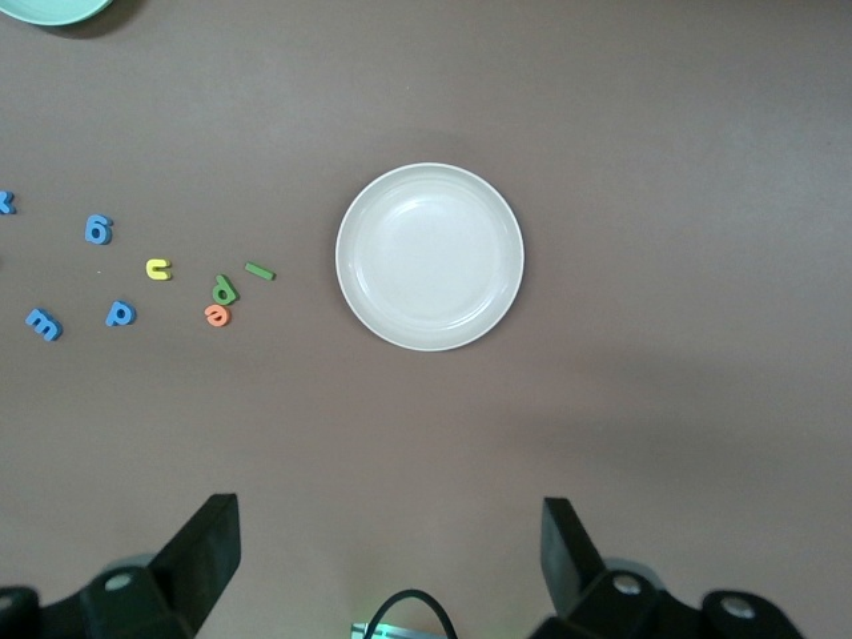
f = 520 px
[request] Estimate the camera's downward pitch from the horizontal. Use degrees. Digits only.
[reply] 77
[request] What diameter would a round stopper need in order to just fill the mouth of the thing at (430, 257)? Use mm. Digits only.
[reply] 182
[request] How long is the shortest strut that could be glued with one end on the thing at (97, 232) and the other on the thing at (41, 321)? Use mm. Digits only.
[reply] 111
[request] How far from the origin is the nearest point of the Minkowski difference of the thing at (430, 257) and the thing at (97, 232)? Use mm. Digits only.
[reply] 268
